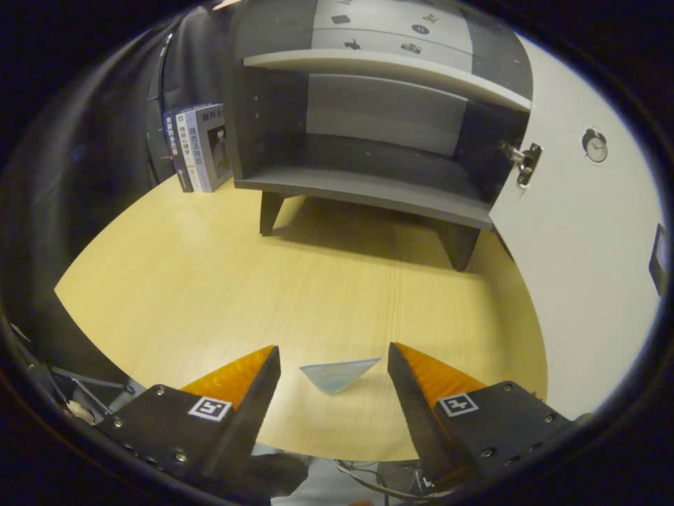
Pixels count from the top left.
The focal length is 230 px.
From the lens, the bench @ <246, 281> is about 29 centimetres away.
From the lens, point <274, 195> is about 33 centimetres away.
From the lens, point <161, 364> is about 19 centimetres away.
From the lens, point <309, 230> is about 37 centimetres away.
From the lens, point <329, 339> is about 24 centimetres away.
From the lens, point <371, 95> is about 36 centimetres away.
